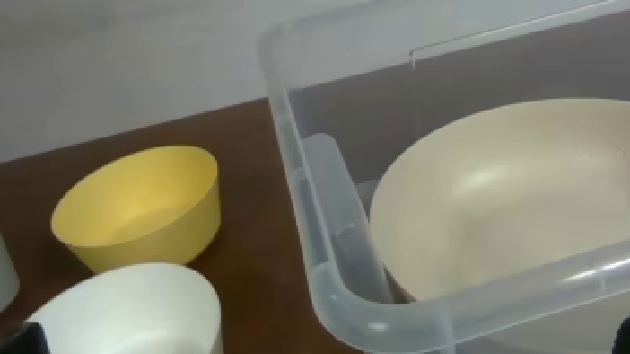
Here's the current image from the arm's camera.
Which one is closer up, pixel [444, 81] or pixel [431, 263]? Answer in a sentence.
Pixel [431, 263] sits closer.

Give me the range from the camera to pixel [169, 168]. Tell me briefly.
Close to 45.5 centimetres.

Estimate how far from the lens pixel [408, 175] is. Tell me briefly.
Close to 33.5 centimetres.

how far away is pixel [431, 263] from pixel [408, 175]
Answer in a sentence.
That's roughly 5.4 centimetres.

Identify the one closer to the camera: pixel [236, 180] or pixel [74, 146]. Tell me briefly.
Going with pixel [236, 180].

